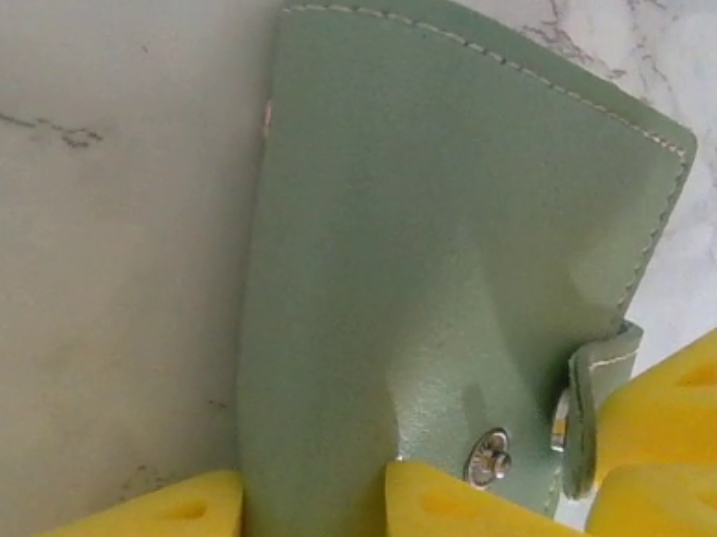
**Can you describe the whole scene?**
A green, wallet-like case with pale stitching along its edges lies on a whitish, marble-patterned surface. Its snap strap is unfastened, showing a metal stud. Yellow gripper fingers reach in from the bottom and right edges of the photo.

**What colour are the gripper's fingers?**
The gripper's fingers are yellow.

**Distance to the spot at [638, 117] exceeds distance to the spot at [110, 36] by how much? Answer in millimeters.**
28 mm

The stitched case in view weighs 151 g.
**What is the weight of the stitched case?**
The stitched case weighs 151 g.

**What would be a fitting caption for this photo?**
A wallet-like case with an open snap strap lies on a marbled surface near gripper fingers.

**Work out how far the card holder at pixel [436, 306] is from the camera's viewpoint. Answer in millimeters.**
85 mm

**Need depth of the spot at [414, 460] from the camera. Answer in millimeters.**
91 mm

**Can you tell if the spot at [699, 71] is closer to the camera than the spot at [136, 293]?**
no

